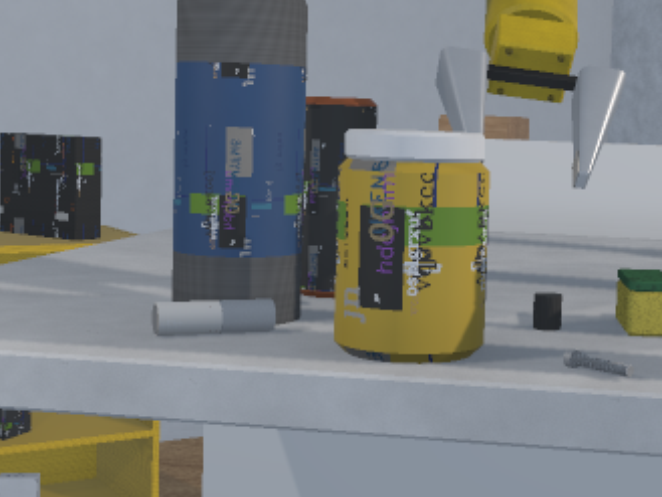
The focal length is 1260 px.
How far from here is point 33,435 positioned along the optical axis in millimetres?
2162

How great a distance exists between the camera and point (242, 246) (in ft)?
2.391

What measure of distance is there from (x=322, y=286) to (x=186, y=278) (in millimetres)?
131

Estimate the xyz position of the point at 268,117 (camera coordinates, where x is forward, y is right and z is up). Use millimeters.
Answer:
(725, -35, 75)

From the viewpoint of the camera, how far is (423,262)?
62.3cm

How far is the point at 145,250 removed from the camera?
1109 millimetres

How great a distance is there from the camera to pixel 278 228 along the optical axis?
73.6 centimetres

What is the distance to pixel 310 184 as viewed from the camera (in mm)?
845

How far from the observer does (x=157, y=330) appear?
0.693 meters

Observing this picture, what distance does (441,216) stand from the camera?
2.040ft

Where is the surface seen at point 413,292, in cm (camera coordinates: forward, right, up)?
(62.4, 4.1, -2.2)

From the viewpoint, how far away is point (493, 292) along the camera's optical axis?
2.928 feet

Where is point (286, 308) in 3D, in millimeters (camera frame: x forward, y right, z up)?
(748, -26, -35)
